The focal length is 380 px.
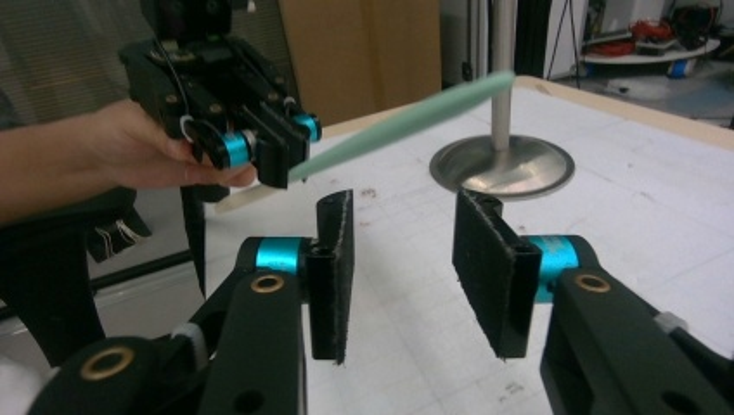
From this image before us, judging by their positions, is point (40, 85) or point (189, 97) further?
point (40, 85)

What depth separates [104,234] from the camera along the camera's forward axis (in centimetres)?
144.2

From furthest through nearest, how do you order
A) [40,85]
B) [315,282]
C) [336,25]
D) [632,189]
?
[40,85], [336,25], [632,189], [315,282]

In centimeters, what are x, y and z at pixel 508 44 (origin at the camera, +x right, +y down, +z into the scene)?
(12.7, -14.7, 33.8)

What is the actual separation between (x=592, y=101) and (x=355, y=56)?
4.472ft

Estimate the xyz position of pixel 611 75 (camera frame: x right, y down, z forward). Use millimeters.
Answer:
(1696, -913, 2583)

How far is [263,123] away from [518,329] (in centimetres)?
14.4

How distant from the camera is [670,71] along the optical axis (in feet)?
7.872

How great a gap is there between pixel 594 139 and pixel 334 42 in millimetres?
1468

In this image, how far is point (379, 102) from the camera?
189.7cm

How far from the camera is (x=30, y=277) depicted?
1.281 ft

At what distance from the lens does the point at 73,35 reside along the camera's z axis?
6.127ft

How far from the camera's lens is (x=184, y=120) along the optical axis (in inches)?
7.16

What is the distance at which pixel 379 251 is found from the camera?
317mm

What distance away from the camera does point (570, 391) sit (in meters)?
0.067

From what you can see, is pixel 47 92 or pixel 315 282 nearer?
pixel 315 282

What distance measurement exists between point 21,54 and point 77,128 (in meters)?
2.252
